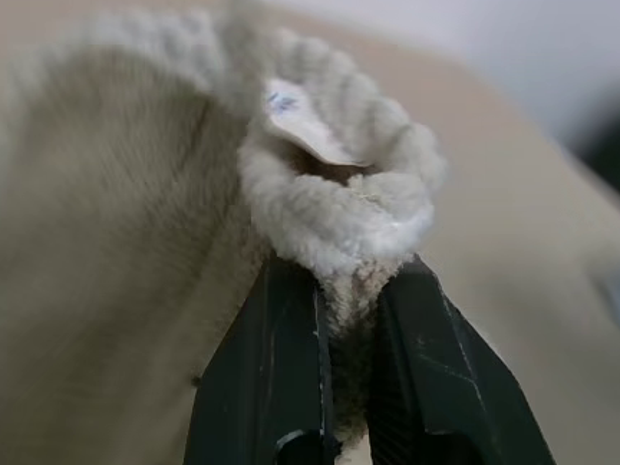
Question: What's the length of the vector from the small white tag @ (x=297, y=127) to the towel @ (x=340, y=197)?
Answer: 26 mm

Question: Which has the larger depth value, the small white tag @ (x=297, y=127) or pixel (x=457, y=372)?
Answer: the small white tag @ (x=297, y=127)

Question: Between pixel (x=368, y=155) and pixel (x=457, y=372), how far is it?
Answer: 38 mm

